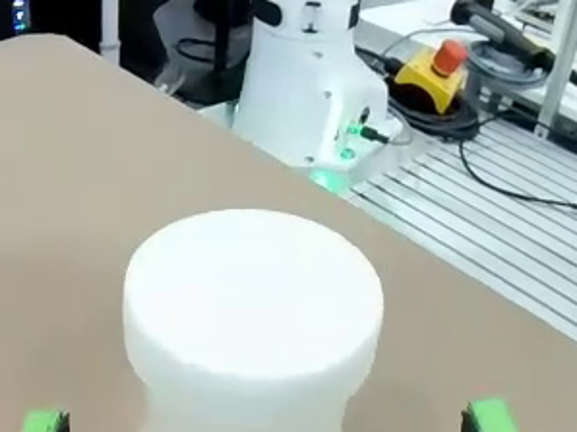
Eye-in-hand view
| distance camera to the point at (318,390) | 0.121 m |
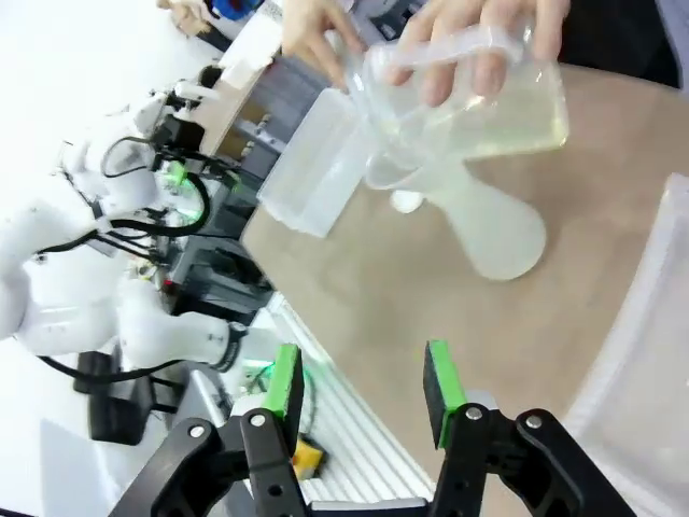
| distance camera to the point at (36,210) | 0.526 m |
